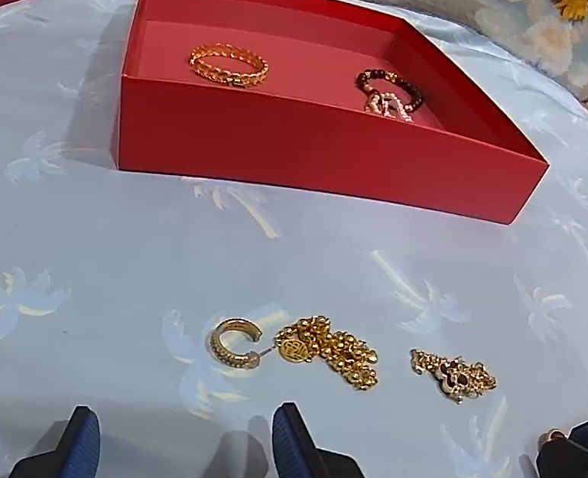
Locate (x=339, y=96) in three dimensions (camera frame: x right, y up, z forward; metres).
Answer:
(0.037, 0.106, 0.341)

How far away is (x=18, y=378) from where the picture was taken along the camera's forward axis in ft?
0.39

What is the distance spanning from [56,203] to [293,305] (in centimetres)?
10.7

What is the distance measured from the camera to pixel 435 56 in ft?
1.22

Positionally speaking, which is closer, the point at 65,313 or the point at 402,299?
the point at 65,313

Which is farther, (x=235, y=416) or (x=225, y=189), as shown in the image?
(x=225, y=189)

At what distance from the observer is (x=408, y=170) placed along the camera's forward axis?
0.783ft

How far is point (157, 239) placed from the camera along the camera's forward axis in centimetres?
18.0

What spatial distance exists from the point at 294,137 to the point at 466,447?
0.15 metres

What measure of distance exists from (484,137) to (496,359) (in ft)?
0.59

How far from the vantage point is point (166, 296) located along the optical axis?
16.1cm

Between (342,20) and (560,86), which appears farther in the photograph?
(560,86)

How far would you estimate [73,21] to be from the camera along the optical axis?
1.113ft

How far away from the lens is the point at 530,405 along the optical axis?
0.17 m

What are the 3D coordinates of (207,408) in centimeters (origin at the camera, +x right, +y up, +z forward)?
(-2.5, -5.1, 13.3)

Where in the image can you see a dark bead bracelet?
(394, 91)

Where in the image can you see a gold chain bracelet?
(229,66)

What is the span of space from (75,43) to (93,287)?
253 mm

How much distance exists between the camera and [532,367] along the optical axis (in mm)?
193
